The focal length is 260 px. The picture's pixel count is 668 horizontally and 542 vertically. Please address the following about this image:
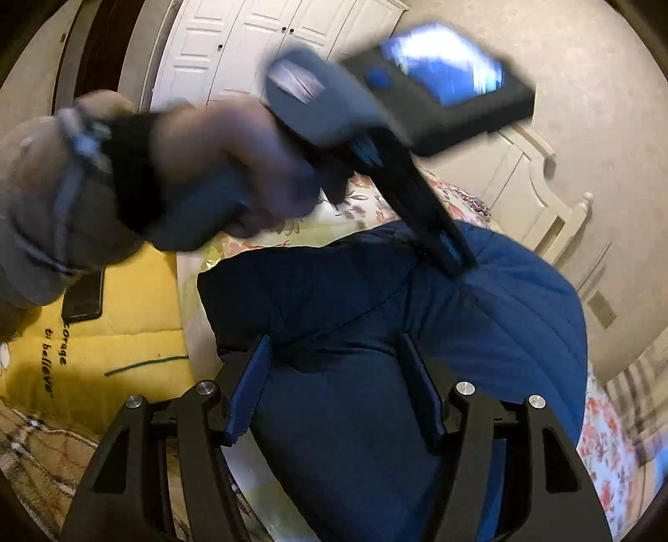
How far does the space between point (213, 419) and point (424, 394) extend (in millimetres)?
73

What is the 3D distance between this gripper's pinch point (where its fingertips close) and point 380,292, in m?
0.043

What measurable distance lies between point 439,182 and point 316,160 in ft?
2.140

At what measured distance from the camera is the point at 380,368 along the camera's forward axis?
0.119m

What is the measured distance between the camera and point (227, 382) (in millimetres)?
81

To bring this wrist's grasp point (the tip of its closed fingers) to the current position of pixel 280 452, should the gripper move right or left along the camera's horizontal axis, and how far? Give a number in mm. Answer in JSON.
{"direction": "left", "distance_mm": 25}

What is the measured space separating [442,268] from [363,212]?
21.6 cm

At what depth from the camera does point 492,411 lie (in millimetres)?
63

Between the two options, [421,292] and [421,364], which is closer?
[421,364]

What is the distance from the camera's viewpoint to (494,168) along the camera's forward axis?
109.7 centimetres

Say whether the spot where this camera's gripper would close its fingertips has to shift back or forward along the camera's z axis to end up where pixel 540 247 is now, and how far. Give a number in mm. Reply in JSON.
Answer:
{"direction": "forward", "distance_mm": 833}

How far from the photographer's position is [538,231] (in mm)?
950

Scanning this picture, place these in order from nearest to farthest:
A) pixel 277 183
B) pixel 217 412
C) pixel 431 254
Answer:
pixel 217 412
pixel 277 183
pixel 431 254

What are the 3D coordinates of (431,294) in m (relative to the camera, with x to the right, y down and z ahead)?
(0.057, 0.011, 0.147)

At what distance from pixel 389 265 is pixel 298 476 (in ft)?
0.409

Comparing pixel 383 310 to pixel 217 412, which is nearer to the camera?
pixel 217 412

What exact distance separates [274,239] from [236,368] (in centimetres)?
21.1

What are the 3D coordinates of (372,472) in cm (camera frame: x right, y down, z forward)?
(1.5, 8.1, 8.4)

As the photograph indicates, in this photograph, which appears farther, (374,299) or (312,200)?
(374,299)

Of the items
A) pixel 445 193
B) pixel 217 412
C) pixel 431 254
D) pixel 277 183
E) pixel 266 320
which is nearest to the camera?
pixel 217 412

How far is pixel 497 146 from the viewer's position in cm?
105.6

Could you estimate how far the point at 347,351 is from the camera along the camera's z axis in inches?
5.05

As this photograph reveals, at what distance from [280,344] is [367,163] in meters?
0.097

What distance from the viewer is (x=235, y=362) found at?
0.093 m

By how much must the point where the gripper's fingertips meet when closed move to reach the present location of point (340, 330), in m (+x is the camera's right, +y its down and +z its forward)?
(0.001, -0.008, 0.008)

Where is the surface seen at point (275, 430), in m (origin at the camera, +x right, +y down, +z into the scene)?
(-0.026, 0.066, 0.095)

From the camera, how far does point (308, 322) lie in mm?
137
